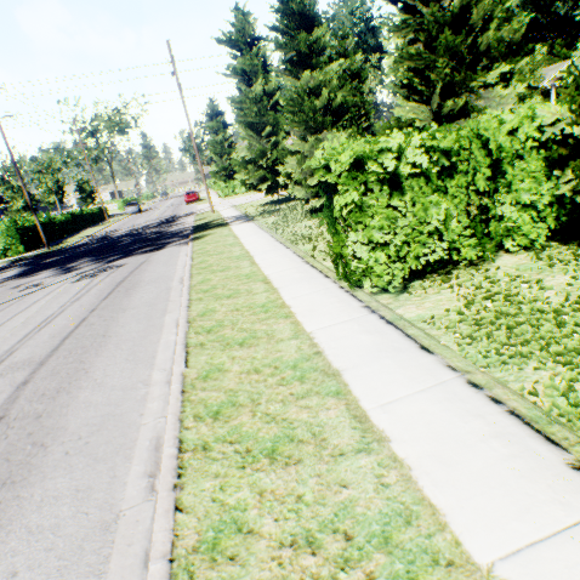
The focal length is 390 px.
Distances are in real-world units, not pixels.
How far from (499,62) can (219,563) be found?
2458cm

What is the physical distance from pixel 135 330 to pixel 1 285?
1329 cm

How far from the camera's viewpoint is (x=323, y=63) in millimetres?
15345

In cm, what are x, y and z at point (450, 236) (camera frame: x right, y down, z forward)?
(292, -100, 685)

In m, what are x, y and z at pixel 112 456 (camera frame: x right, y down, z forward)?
(-1.96, 1.84, 4.52)

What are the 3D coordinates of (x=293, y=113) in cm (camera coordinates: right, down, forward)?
(17, -794, 1702)

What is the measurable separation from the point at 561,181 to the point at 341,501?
667 centimetres

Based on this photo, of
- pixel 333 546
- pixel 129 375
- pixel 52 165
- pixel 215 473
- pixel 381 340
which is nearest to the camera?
pixel 333 546

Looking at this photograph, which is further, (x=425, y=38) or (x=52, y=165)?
(x=52, y=165)

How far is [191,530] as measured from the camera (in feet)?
10.5

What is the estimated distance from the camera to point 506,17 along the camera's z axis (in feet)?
60.6

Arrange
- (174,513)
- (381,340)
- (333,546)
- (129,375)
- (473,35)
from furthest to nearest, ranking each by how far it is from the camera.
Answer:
(473,35) → (129,375) → (381,340) → (174,513) → (333,546)

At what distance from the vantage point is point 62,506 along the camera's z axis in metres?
3.96

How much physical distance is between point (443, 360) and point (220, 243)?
12616 millimetres

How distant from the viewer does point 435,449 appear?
11.1ft

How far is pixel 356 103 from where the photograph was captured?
108 feet

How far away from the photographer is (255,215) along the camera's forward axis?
23481 mm

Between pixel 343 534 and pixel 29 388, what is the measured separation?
6.05 meters

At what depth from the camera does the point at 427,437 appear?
352cm

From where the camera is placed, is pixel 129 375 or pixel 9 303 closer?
pixel 129 375

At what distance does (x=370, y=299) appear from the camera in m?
6.87

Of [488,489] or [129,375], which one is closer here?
[488,489]

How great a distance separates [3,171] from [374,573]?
43.2 m
